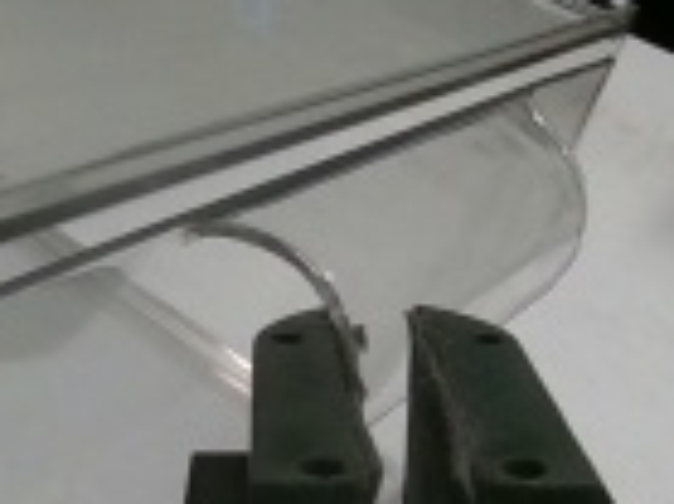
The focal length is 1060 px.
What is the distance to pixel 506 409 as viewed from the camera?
0.289ft

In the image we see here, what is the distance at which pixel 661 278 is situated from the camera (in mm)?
367

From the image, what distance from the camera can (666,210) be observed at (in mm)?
421

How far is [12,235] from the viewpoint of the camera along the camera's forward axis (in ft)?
0.222

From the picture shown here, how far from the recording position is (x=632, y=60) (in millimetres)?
584

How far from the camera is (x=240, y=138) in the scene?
0.286 ft

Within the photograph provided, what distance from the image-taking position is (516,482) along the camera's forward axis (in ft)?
0.249
